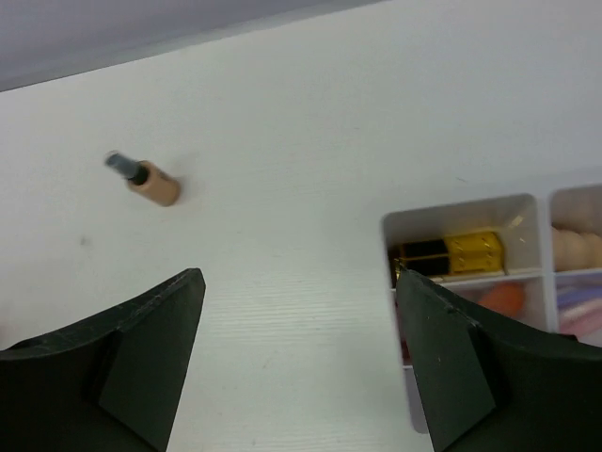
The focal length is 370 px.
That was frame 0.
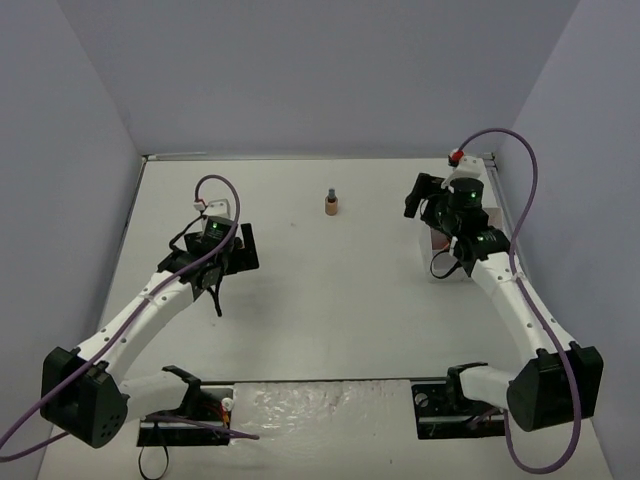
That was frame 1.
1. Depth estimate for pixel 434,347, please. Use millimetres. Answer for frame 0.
about 107 millimetres
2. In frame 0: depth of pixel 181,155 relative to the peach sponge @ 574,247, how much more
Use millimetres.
about 189 millimetres
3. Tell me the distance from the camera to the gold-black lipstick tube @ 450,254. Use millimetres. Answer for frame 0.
about 290 millimetres
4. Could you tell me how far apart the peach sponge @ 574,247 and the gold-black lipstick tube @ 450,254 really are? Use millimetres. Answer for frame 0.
about 83 millimetres
